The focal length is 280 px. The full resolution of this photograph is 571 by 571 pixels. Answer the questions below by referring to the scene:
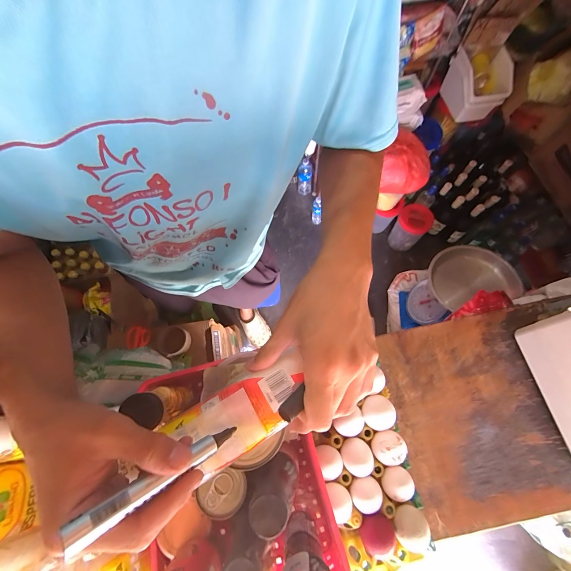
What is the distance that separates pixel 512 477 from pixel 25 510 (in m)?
0.613

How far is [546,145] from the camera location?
126.5 cm

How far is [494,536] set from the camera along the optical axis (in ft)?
4.172

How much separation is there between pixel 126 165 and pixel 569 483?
27.63 inches

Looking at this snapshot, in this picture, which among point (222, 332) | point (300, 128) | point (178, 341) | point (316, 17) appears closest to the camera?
point (316, 17)

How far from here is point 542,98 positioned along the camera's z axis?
129.9cm

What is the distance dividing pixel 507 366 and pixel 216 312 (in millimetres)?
1272

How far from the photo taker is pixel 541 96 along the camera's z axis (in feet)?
4.261

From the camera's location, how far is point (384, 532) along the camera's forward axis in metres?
0.340

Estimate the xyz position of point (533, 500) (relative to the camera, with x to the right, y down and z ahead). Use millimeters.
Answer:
(365, 317, 408)

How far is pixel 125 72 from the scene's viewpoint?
165 mm

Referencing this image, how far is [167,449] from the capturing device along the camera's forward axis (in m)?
0.191

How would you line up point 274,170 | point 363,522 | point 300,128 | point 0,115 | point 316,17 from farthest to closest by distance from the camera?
point 363,522
point 274,170
point 300,128
point 316,17
point 0,115

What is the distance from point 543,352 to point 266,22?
534mm

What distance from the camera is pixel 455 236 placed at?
1598mm

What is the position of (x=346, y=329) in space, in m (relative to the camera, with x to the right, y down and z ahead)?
(0.049, 0.036, 0.223)

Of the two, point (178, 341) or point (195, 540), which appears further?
point (178, 341)

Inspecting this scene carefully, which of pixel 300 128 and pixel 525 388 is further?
pixel 525 388

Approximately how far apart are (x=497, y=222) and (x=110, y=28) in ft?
5.735

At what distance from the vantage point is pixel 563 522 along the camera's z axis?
1103mm

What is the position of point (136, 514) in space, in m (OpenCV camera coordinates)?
(-0.094, 0.145, 0.175)

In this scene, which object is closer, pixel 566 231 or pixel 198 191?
pixel 198 191

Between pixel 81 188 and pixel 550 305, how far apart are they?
72.1 centimetres
